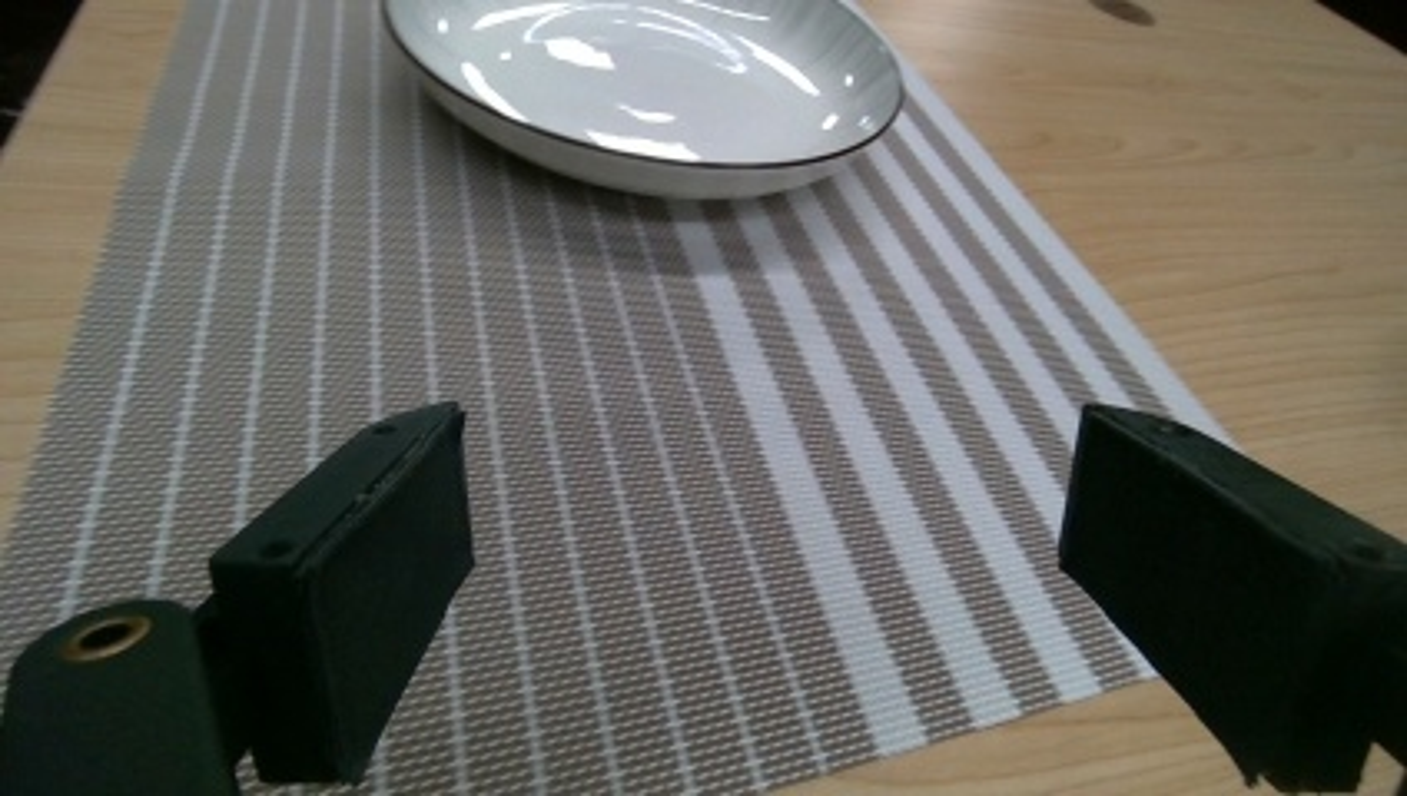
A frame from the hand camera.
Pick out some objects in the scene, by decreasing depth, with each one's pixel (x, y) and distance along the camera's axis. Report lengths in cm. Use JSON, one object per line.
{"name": "white ceramic bowl", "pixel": [658, 97], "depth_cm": 27.9}
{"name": "gray striped placemat", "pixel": [768, 495], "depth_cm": 17.2}

